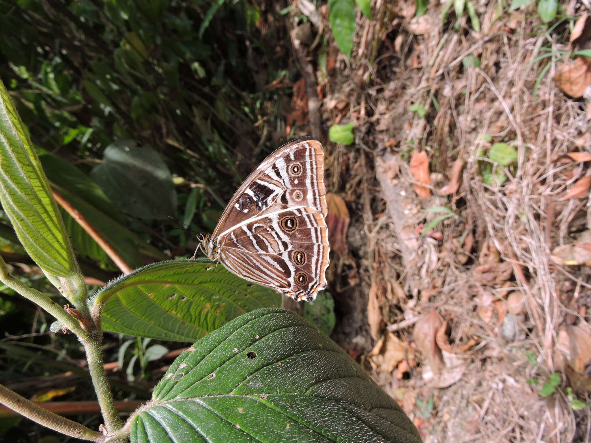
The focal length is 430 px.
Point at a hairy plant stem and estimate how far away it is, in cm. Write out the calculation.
Position in the image: (102, 382)
Opposite edges: (92, 332), (113, 432)
Size in pixels = √((113 − 92)² + (432 − 332)²) = 102 px
Real size ≈ 5.3 cm
Distance = focal length × real size ÷ size in pixels = 430 × 5.3 ÷ 102 = 22.3 cm
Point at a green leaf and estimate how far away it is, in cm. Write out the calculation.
Position in the image: (179, 300)
Opposite edges: (96, 306), (277, 293)
Size in pixels = √((277 − 96)² + (306 − 293)²) = 181 px
Real size ≈ 12.5 cm
Distance = focal length × real size ÷ size in pixels = 430 × 12.5 ÷ 181 = 29.7 cm
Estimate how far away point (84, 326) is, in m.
0.222
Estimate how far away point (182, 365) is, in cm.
22.6
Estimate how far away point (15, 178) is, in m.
0.197
